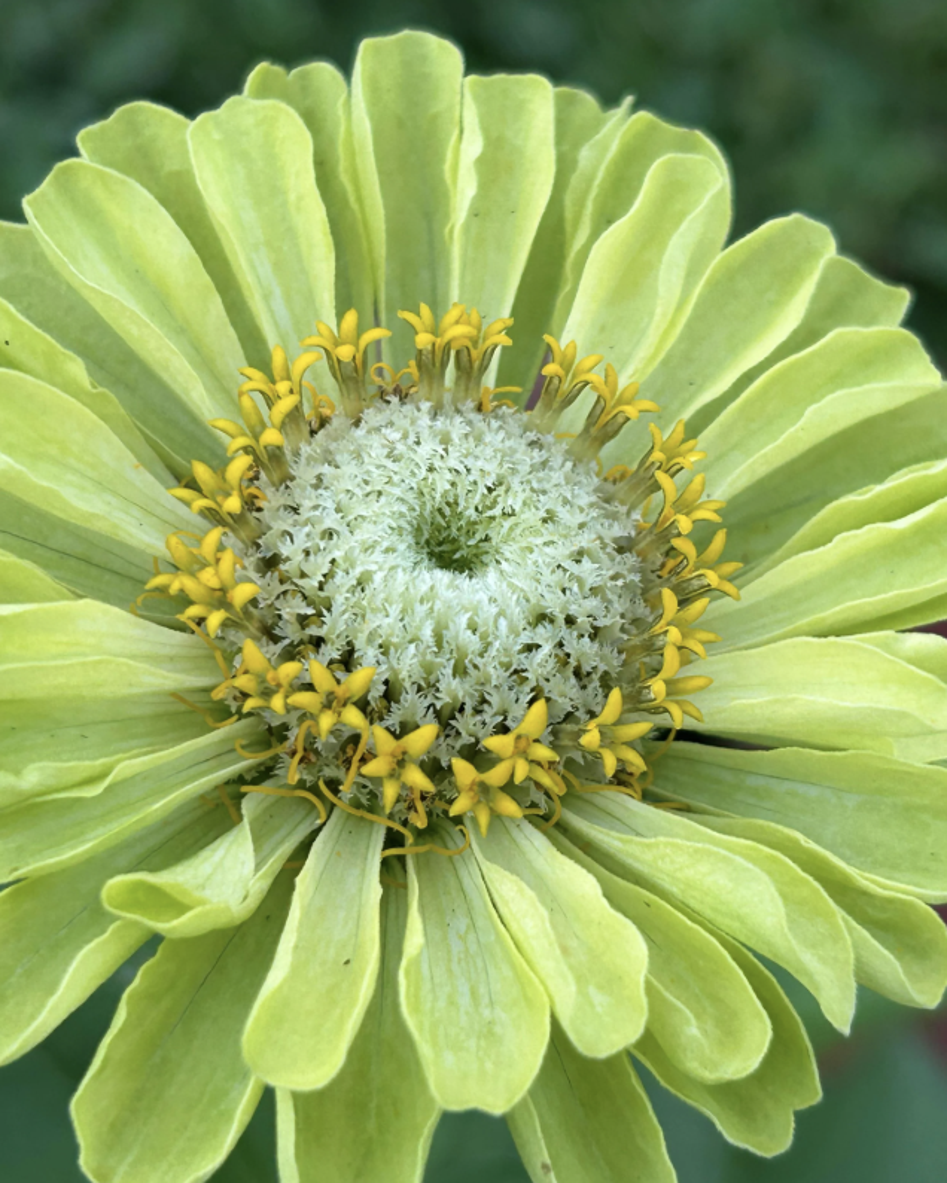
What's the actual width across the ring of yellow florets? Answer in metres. approx. 0.035 m
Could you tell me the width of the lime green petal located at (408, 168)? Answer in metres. approx. 0.007 m
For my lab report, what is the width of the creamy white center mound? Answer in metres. approx. 0.025 m
